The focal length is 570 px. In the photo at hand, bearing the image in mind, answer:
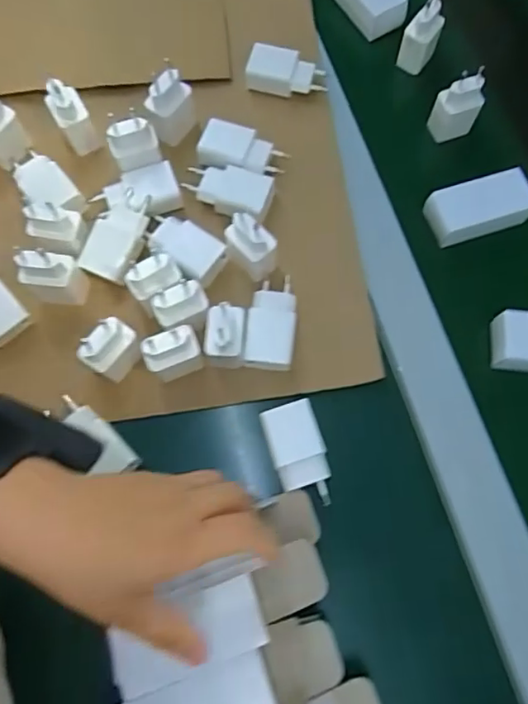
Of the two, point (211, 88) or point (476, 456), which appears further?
point (211, 88)

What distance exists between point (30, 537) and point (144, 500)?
0.055 metres

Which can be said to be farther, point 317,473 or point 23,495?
point 317,473

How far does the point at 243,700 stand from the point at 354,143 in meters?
0.462

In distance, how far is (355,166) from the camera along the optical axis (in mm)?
535

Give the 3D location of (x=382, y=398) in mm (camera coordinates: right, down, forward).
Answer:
(98, 37, 464)

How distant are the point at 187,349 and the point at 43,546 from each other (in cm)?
18.0

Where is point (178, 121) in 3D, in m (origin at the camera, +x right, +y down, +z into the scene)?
(-0.085, -0.235, 0.566)

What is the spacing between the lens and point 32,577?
287 millimetres

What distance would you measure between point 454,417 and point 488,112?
587mm

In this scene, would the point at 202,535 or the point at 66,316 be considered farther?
the point at 66,316

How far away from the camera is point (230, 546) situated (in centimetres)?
31.0

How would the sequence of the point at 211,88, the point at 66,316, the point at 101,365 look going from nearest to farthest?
the point at 101,365
the point at 66,316
the point at 211,88

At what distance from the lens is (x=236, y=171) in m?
0.502

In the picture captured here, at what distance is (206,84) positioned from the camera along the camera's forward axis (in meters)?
0.547

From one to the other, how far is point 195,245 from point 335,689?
34.0 centimetres

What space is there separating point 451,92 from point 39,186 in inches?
15.08

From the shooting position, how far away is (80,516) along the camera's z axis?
0.296 m

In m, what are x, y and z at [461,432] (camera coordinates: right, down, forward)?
(0.165, 0.066, 0.467)

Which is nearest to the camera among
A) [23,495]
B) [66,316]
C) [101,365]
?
[23,495]

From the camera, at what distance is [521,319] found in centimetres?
45.9

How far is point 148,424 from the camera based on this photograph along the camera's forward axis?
47.2 cm

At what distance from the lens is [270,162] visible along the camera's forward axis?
0.509 metres
